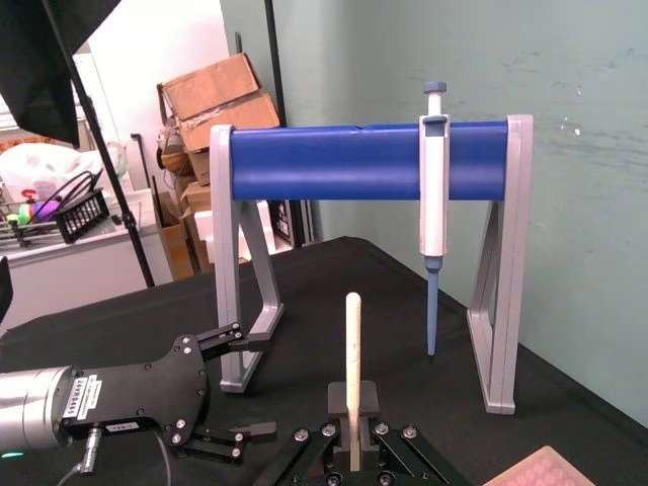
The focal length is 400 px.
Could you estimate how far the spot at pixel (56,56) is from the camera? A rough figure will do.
0.89 metres

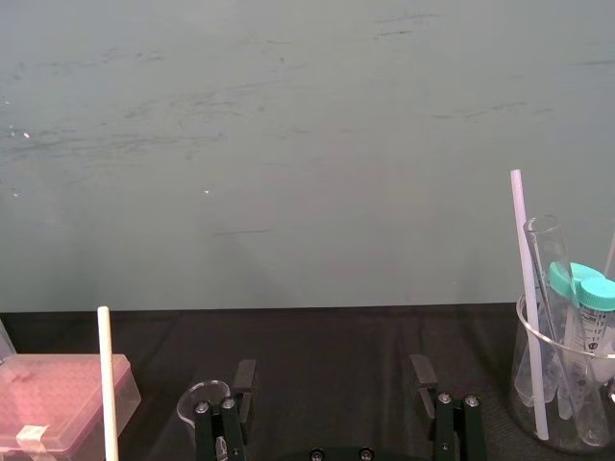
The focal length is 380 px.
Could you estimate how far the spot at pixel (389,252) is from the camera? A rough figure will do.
0.71 metres

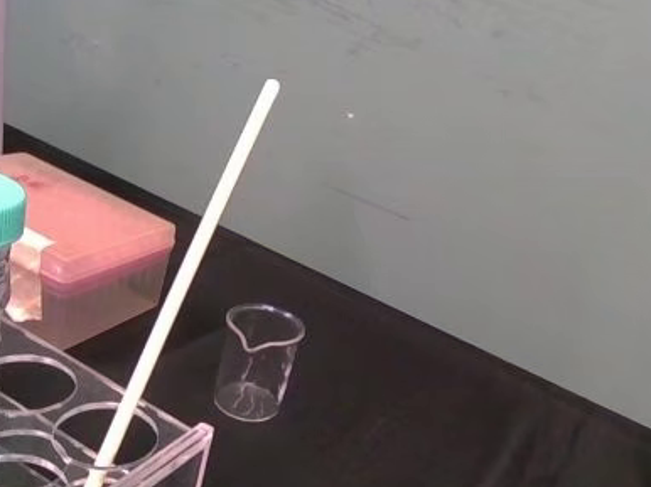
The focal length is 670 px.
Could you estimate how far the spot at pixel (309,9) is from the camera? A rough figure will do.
0.77 metres

